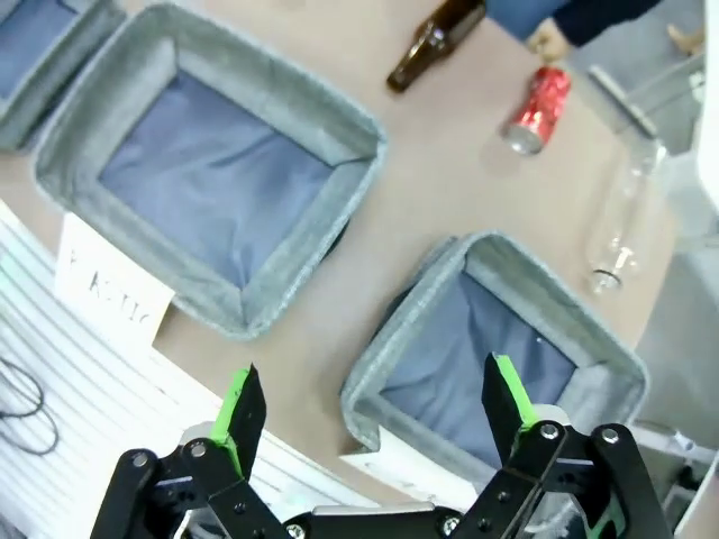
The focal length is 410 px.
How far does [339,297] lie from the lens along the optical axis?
1.379ft

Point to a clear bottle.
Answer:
(620, 219)

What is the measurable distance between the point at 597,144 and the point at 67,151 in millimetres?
660

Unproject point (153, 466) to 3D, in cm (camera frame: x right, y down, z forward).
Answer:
(-5.5, 5.0, 9.0)

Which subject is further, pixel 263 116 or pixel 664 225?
pixel 664 225

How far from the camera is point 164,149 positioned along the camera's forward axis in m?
0.385

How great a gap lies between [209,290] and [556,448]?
355 millimetres

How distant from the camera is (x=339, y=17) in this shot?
0.434 meters

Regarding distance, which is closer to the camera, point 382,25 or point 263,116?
point 263,116

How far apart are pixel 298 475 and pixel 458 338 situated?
0.304 m

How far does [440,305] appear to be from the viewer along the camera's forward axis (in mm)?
436

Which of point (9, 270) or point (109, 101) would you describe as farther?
point (9, 270)

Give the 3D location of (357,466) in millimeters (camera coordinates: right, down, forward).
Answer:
(-2, 196, 395)

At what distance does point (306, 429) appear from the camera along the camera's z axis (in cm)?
40.4

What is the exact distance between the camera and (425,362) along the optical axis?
42.7 centimetres

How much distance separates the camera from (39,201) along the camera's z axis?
1.184ft

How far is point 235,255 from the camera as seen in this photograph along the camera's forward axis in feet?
1.301

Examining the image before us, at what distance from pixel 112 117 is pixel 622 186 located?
663 mm
